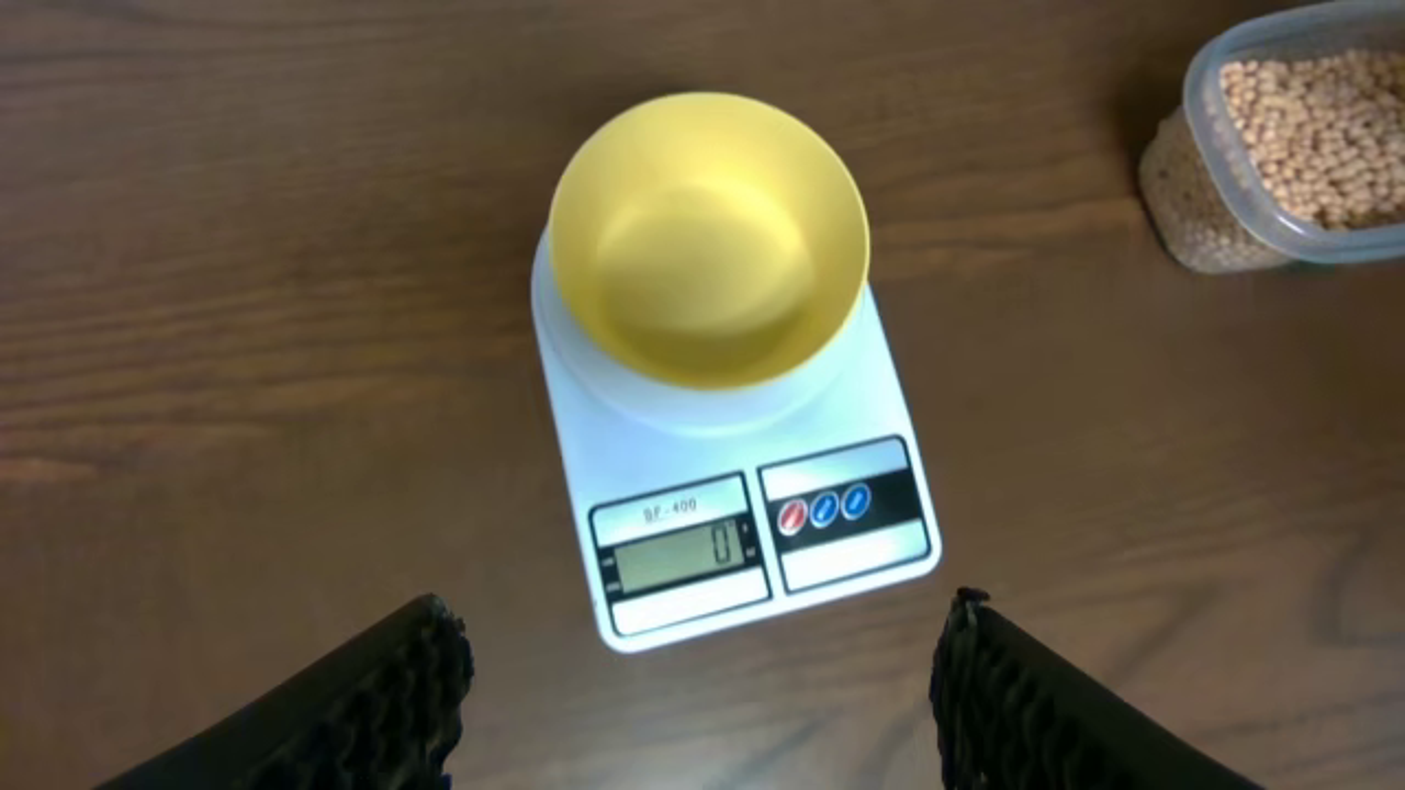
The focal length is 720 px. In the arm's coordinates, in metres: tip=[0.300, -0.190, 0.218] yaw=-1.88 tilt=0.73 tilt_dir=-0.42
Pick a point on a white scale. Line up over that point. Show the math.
White scale: at (754, 514)
Where the gripper would land: (654, 609)
Offset right in the picture ≈ 0.041 m
Offset up in the picture ≈ 0.039 m
Picture right, in the arm's axes = (cos(yaw), sin(yaw)) = (cos(-1.88), sin(-1.88)) = (-0.304, -0.953)
Picture up, in the arm's axes = (-sin(yaw), cos(yaw)) = (0.953, -0.304)
Move = offset right × picture right + offset up × picture up = 0.041 × (-0.304, -0.953) + 0.039 × (0.953, -0.304) = (0.025, -0.051) m
Target = tip + move = (0.300, -0.190) + (0.025, -0.051) = (0.325, -0.241) m
Length of the move = √(0.025² + (-0.051)²) = 0.057 m
Already lined up (within 0.02 m)? 0.057 ≥ 0.02, so no
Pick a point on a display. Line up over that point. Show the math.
Display: at (690, 551)
Where the gripper would land: (654, 609)
Offset right in the picture ≈ 0.014 m
Offset up in the picture ≈ 0.023 m
Picture right, in the arm's axes = (cos(yaw), sin(yaw)) = (cos(-1.88), sin(-1.88)) = (-0.304, -0.953)
Picture up, in the arm's axes = (-sin(yaw), cos(yaw)) = (0.953, -0.304)
Move = offset right × picture right + offset up × picture up = 0.014 × (-0.304, -0.953) + 0.023 × (0.953, -0.304) = (0.018, -0.020) m
Target = tip + move = (0.300, -0.190) + (0.018, -0.020) = (0.318, -0.210) m
Length of the move = √(0.018² + (-0.020)²) = 0.027 m
Already lined up (within 0.02 m)? 0.027 ≥ 0.02, so no
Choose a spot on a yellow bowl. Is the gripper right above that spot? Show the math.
Yellow bowl: at (710, 222)
Where the gripper would land: (654, 609)
Offset right in the picture ≈ 0.018 m
Offset up in the picture ≈ 0.161 m
Picture right, in the arm's axes = (cos(yaw), sin(yaw)) = (cos(-1.88), sin(-1.88)) = (-0.304, -0.953)
Picture up, in the arm's axes = (-sin(yaw), cos(yaw)) = (0.953, -0.304)
Move = offset right × picture right + offset up × picture up = 0.018 × (-0.304, -0.953) + 0.161 × (0.953, -0.304) = (0.148, -0.066) m
Target = tip + move = (0.300, -0.190) + (0.148, -0.066) = (0.448, -0.256) m
Length of the move = √(0.148² + (-0.066)²) = 0.162 m
Lined up (within 0.02 m)? 0.162 ≥ 0.02, so no
